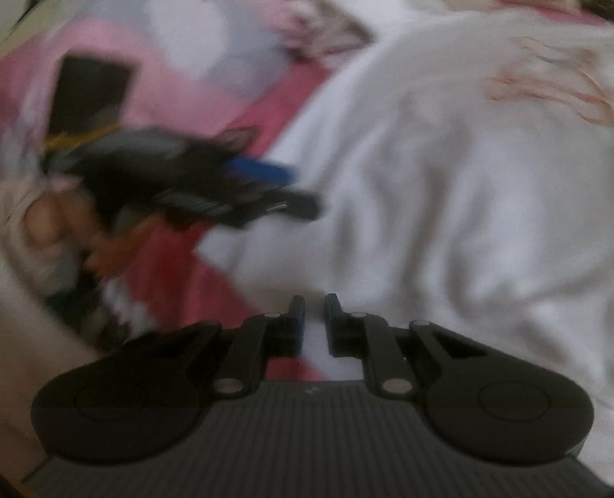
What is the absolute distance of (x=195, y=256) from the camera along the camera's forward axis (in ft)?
0.884

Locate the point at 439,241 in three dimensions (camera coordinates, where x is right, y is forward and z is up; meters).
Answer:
(0.079, 0.164, 0.006)

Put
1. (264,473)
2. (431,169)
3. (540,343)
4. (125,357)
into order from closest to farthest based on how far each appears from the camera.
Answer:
(264,473), (125,357), (540,343), (431,169)

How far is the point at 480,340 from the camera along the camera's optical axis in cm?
12.0

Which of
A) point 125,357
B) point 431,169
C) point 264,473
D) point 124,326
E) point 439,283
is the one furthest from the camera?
point 124,326

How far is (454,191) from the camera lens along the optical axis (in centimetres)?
18.2

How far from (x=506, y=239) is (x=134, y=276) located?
14.74 inches

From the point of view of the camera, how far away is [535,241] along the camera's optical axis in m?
0.133

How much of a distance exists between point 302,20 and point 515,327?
48.9 centimetres

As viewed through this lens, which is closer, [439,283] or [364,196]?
[439,283]

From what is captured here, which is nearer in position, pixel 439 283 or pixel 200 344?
pixel 200 344

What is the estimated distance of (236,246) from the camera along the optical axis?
0.254 m

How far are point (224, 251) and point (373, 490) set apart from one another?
24.3 cm

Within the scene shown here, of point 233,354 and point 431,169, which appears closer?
point 233,354

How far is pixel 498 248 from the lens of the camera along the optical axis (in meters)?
0.144

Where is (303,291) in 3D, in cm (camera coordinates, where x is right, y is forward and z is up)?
(-0.6, 19.2, -2.7)

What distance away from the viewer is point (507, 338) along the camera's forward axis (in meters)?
0.114

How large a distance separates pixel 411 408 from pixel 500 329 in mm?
100

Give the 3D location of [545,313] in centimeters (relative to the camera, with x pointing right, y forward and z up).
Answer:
(12.1, 10.9, -3.3)

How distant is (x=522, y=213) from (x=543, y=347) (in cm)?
8.8

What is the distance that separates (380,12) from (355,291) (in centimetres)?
45.7

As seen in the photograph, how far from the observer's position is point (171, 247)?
295 millimetres

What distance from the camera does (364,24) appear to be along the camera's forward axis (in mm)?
342
